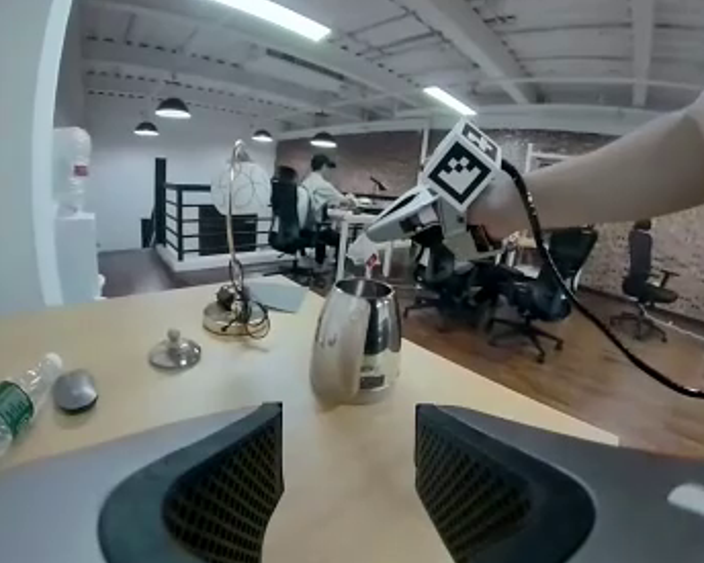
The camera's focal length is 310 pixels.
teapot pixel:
column 359, row 342
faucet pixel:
no faucet visible
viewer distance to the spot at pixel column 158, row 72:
363 centimetres
